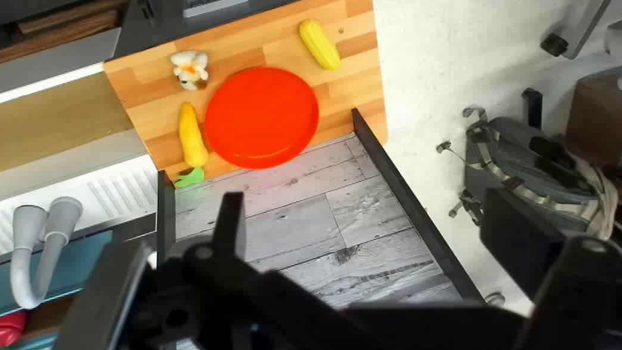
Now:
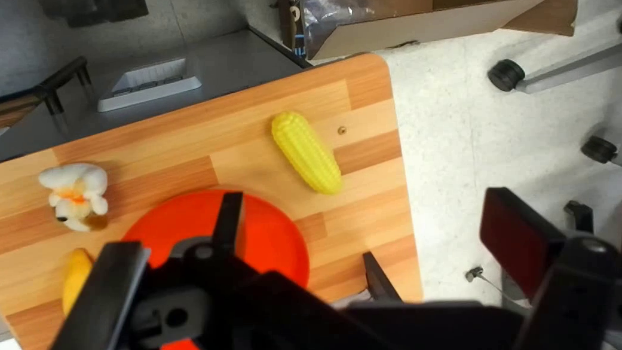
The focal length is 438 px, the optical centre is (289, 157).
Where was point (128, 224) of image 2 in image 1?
[216, 87]
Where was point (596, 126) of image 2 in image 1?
[555, 25]
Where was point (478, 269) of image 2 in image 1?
[447, 143]
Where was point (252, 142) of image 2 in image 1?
[287, 38]
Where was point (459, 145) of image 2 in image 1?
[438, 41]
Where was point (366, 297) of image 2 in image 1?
[353, 136]
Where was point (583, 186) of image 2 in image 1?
[539, 76]
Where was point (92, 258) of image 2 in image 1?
[194, 107]
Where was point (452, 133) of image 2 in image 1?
[432, 31]
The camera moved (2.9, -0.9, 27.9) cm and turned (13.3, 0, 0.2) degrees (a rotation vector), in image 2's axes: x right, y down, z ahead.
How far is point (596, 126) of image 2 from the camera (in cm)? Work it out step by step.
In image 1: (555, 25)
Lens distortion: small
Without the rotation = (555, 25) rotated by (-13.3, 0, -0.2) degrees = (544, 130)
Disparity in x = 544 - 596 = -52 px
Pixels from centre = 544 - 289 = 255 px
Depth = (focal length · move right - pixels from centre · move ahead) / disparity = (438 · 2.9 - 255 · 27.9) / (-52) = (1270.2 - 7114.5) / (-52) = -5844.3 / (-52) = 112.4 cm
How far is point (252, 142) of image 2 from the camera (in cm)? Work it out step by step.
In image 1: (287, 38)
Lens distortion: small
Without the rotation = (287, 38) rotated by (-13.3, 0, -0.2) degrees = (287, 142)
Disparity in x = 287 - 252 = 35 px
Pixels from centre = 287 - 289 = -2 px
Depth = (focal length · move right - pixels from centre · move ahead) / disparity = (438 · 2.9 - (-2) · 27.9) / 35 = (1270.2 - (-55.8)) / 35 = 1326 / 35 = 37.9 cm
